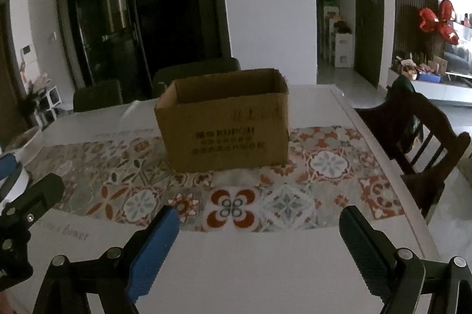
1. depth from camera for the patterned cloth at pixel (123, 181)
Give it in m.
0.413 m, roughly.
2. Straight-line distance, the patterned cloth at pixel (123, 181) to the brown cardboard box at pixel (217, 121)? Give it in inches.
The distance is about 10.3 in.
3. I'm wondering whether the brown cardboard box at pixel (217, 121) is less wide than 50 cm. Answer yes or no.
yes
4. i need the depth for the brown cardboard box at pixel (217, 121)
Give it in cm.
Its depth is about 35.8 cm.
